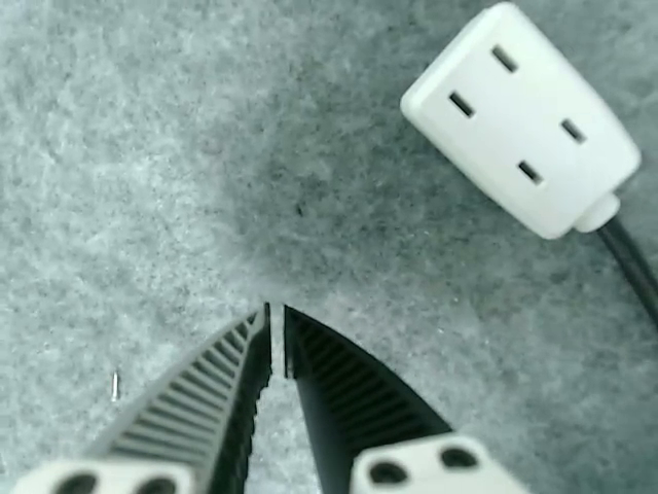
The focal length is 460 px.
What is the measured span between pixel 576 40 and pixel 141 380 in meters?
0.16

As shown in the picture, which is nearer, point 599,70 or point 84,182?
point 599,70

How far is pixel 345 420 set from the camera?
8.6 centimetres

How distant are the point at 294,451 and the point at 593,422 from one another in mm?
90

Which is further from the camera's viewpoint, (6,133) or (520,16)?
(6,133)

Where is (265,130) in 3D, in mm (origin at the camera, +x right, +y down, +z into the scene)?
(-17, -30, 125)

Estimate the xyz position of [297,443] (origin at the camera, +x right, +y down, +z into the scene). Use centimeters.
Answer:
(-1.0, 6.5, 14.9)

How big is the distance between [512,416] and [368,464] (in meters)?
0.09

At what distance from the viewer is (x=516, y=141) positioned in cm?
10.2

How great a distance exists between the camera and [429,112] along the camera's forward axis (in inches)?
4.05

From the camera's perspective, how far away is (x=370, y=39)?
115mm

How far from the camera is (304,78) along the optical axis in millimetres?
120

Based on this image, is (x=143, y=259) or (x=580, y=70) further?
(x=143, y=259)

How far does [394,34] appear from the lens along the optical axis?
0.374ft

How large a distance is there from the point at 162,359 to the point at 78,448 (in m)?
0.05

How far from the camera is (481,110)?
10.1 centimetres

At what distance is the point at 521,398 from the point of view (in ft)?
0.45
